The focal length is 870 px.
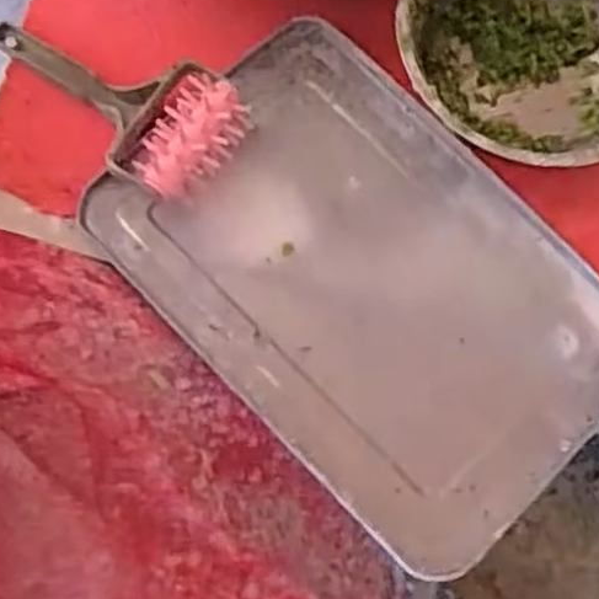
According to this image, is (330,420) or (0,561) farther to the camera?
(330,420)

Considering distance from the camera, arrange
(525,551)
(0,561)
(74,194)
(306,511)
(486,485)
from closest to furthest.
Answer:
(0,561) < (486,485) < (74,194) < (306,511) < (525,551)

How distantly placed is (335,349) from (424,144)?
166 mm

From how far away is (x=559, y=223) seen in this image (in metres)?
0.608

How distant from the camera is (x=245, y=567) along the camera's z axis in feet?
1.927

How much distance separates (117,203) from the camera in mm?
592

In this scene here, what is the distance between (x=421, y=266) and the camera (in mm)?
600

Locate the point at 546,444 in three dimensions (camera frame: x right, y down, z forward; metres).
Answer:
(0.153, 0.090, 0.549)

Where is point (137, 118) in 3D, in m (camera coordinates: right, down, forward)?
(-0.108, -0.120, 0.571)

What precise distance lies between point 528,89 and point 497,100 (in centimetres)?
2.5

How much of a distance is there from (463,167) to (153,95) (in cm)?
22.1

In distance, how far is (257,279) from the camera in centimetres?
58.3

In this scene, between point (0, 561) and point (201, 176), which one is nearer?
point (0, 561)

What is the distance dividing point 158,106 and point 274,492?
285mm

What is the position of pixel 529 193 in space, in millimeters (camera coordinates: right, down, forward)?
(160, -74, 609)

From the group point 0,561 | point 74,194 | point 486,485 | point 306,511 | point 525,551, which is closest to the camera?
point 0,561

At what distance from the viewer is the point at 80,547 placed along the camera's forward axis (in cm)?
51.1

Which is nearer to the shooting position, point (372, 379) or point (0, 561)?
point (0, 561)

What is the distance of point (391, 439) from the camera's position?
0.551 meters

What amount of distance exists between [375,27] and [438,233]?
0.179m

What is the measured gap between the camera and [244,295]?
0.578 metres

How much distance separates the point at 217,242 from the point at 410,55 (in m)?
0.179

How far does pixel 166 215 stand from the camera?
0.596m
